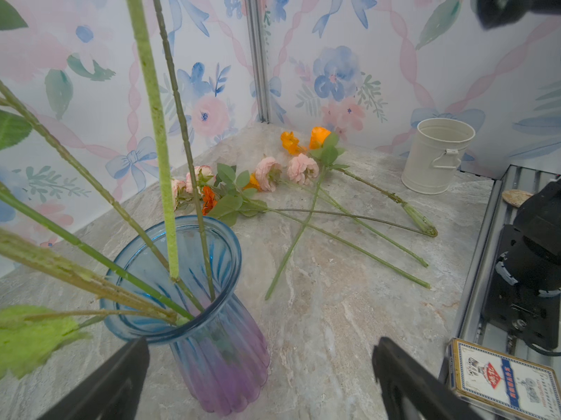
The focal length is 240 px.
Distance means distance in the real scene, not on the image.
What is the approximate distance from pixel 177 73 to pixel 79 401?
2.421 feet

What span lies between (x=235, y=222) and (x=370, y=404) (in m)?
0.356

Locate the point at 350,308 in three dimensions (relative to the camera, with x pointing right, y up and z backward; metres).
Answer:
(0.103, -0.140, -0.364)

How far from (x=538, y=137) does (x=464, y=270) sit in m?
0.350

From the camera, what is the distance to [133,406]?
7.7 centimetres

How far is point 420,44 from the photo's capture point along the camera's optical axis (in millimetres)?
561

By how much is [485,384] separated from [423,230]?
9.21 inches

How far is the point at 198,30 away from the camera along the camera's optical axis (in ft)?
2.101

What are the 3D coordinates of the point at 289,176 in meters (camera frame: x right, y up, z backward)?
(0.019, 0.075, -0.588)

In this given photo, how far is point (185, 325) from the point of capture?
0.143 meters

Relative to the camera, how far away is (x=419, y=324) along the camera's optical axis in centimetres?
34.4

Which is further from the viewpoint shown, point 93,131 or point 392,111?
point 392,111

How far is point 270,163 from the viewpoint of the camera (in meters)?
0.564

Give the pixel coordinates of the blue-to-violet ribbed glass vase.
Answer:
(220, 363)

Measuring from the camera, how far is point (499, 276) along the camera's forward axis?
38.1cm

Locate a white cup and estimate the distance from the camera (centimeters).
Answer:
(439, 156), 47.6 centimeters

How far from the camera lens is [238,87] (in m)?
0.811

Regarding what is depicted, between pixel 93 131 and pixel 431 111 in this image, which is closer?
pixel 93 131

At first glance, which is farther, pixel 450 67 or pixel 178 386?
pixel 450 67
